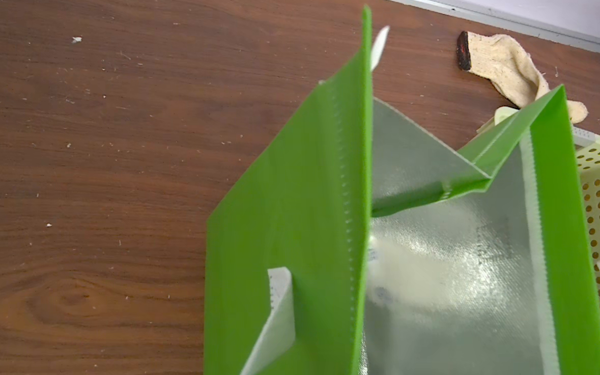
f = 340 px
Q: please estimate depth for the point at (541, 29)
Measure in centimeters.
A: Somewhere near 54.8 cm.
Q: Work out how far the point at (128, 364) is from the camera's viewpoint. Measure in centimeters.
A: The point at (128, 364) sits about 29.1 cm away.
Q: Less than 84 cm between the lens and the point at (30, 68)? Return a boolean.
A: True
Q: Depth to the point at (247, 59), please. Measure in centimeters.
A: 40.9 cm or so.
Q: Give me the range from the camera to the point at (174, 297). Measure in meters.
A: I'd estimate 0.313 m.
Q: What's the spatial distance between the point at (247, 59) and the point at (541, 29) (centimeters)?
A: approx 50.0 cm
